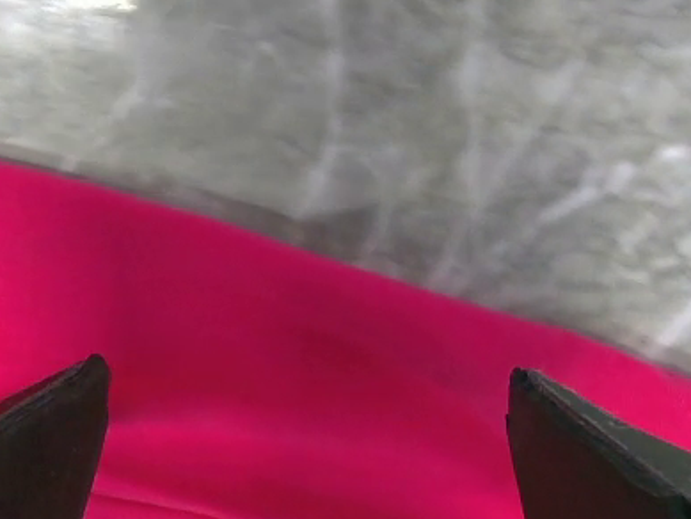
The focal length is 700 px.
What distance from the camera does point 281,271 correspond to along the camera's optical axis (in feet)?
0.554

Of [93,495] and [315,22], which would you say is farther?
[93,495]

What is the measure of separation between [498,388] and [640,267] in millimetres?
51

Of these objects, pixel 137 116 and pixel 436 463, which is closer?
pixel 137 116

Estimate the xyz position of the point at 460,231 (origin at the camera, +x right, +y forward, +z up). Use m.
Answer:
(0.029, 0.177, 0.007)

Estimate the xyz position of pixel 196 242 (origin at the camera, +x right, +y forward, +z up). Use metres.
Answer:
(-0.035, 0.163, 0.004)

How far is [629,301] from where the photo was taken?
0.194m

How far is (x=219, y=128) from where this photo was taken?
0.517ft

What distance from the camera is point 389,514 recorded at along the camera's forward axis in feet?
0.649

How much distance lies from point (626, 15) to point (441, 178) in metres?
0.057

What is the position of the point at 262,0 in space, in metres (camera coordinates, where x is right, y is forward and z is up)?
(-0.018, 0.151, 0.055)

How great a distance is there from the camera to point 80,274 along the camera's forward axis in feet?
0.524

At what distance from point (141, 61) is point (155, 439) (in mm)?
93

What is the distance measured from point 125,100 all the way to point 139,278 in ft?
0.132

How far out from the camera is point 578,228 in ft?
0.601

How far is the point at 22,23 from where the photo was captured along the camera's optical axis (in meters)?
0.143

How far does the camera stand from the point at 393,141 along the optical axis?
0.166 meters

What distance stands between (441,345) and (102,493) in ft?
0.319

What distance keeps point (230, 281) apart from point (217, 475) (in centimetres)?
5.5

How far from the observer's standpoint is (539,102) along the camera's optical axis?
0.170 meters
